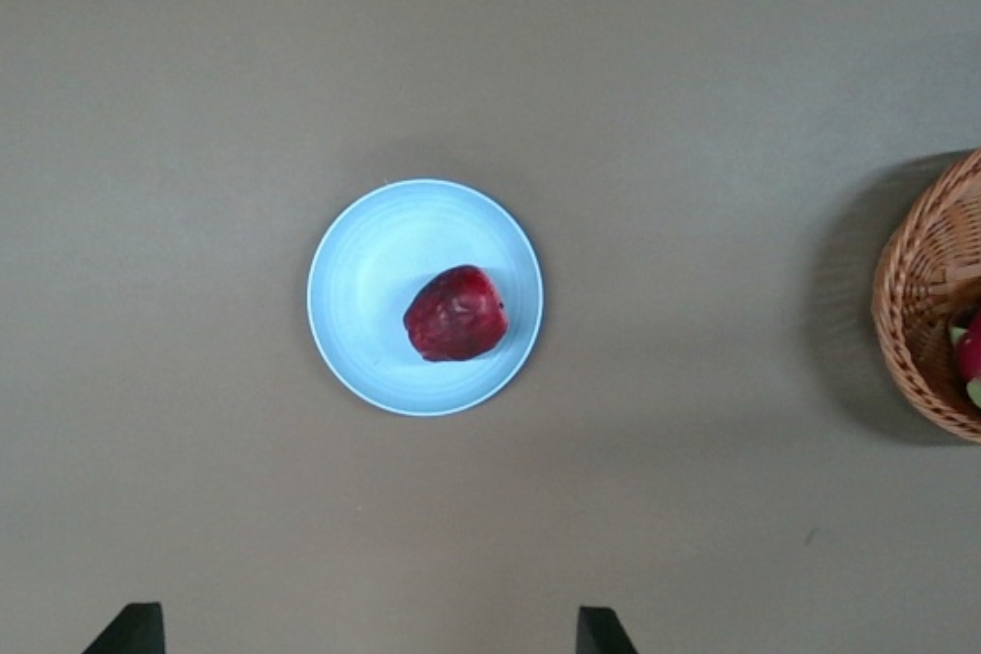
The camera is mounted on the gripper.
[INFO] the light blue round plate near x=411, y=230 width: 199 mm
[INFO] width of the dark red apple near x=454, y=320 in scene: 79 mm
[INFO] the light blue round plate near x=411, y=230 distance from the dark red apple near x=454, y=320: 98 mm
